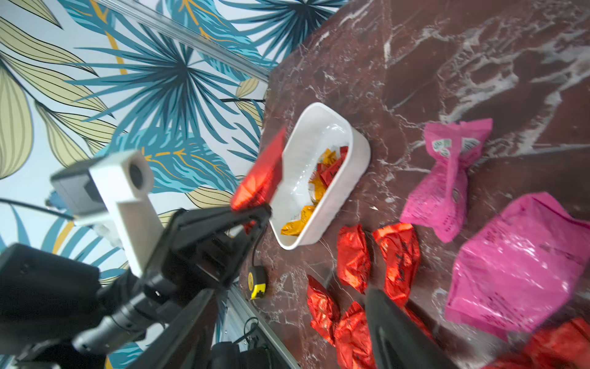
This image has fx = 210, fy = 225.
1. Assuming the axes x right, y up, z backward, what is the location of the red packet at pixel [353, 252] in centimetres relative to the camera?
(9.4, -9.7, -30.4)
